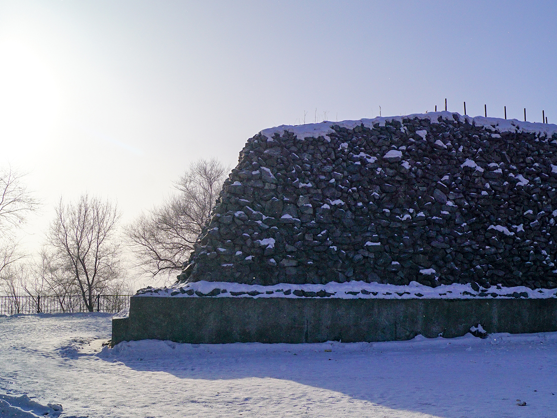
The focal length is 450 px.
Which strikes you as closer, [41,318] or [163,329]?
[163,329]

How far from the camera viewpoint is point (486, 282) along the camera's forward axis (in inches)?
407

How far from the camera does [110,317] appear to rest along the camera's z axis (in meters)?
15.8

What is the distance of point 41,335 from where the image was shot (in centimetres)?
1052

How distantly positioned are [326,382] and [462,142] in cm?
768

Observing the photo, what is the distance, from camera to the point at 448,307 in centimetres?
950

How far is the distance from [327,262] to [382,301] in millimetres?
1471

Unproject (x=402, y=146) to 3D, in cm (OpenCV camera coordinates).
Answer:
(305, -154, 1095)

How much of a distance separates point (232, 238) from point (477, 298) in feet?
18.2

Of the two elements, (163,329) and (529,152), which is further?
(529,152)

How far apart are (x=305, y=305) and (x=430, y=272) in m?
3.17

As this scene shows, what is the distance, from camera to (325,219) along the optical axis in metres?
10.2

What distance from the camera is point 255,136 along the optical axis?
10.8 meters

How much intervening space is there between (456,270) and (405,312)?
6.34 feet

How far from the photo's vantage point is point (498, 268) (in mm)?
10619

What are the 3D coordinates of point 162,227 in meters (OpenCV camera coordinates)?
(-6.68, 1.07, 25.71)

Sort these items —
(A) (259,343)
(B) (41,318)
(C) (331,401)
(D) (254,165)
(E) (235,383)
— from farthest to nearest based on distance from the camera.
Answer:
1. (B) (41,318)
2. (D) (254,165)
3. (A) (259,343)
4. (E) (235,383)
5. (C) (331,401)

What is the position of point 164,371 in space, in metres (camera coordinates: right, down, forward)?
(-1.77, 2.51, 6.93)

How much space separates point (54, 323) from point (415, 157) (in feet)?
37.2

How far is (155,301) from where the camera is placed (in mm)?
8802

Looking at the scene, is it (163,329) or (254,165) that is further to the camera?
(254,165)

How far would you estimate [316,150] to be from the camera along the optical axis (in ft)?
35.3

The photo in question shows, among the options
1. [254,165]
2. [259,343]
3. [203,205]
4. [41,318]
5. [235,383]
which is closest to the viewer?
[235,383]
